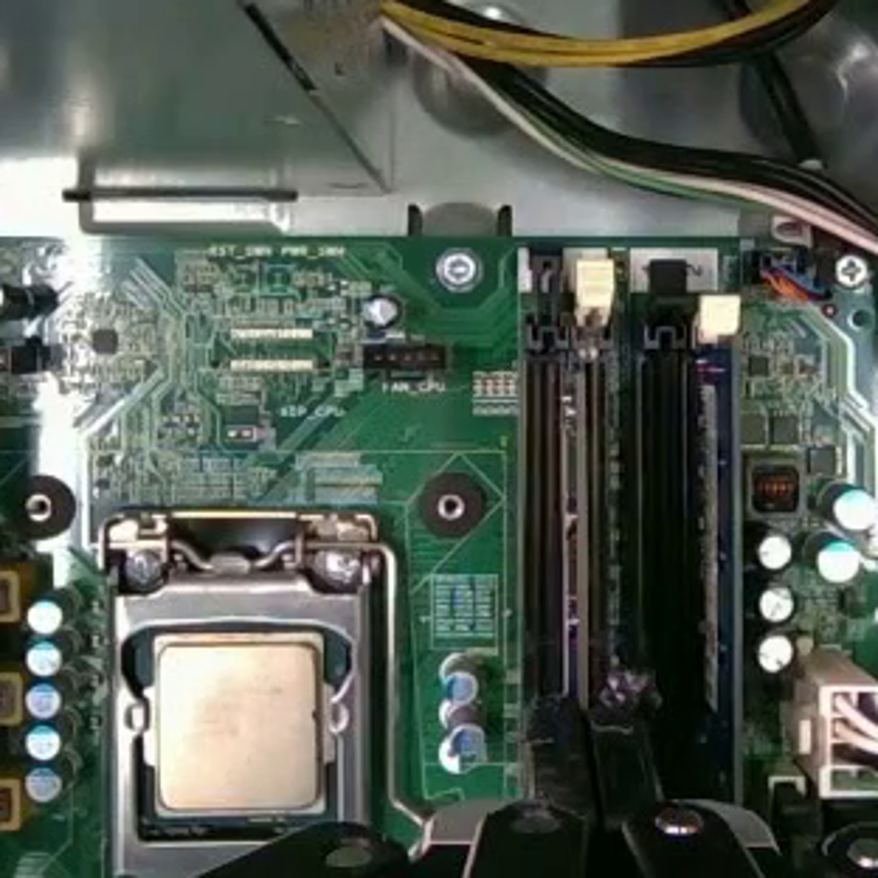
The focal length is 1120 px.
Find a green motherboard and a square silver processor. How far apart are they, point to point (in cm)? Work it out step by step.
Green motherboard: pixel (60, 572), depth ≈ 20.2 cm
Square silver processor: pixel (234, 744), depth ≈ 19.8 cm
Gap in the image plane ≈ 4.4 cm
Depth gap = 20.2 - 19.8 = 0.4 cm
Straight-line distance = √(gap in the image plane² + depth gap²) = √(4.4² + 0.4²) = 4.4 cm
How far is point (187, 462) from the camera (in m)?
0.20
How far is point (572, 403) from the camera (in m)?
0.20
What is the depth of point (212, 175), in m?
0.19
